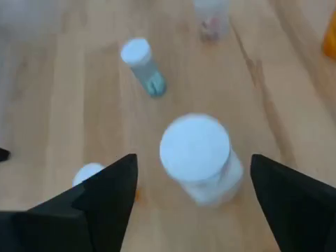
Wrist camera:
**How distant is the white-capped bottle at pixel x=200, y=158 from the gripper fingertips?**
My estimate: 1.0 centimeters.

